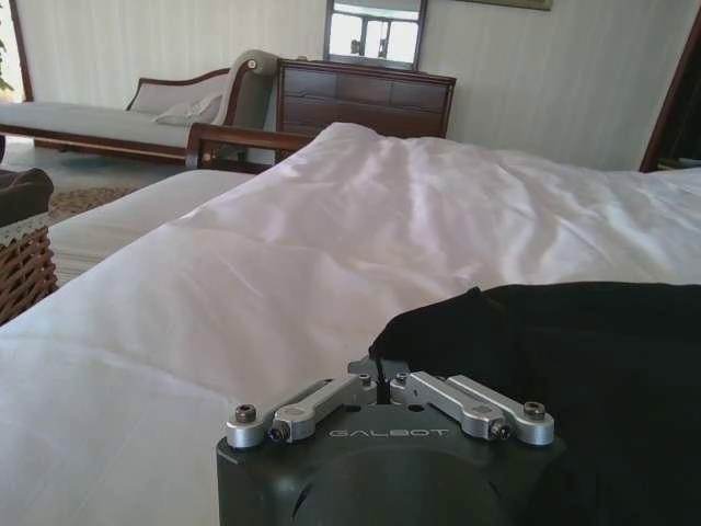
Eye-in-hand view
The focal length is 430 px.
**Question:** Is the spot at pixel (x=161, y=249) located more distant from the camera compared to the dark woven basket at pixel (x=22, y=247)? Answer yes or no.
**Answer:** No

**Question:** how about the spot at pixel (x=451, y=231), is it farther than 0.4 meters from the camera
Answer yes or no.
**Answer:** Yes

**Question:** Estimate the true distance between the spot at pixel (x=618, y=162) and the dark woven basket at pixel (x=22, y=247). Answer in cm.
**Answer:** Estimated: 369.5 centimeters.

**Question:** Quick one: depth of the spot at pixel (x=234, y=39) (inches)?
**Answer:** That's 121.4 inches.

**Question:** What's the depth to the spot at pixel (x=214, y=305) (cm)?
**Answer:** 25.6 centimeters from the camera.

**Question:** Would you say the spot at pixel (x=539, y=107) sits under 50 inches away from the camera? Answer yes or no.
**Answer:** No

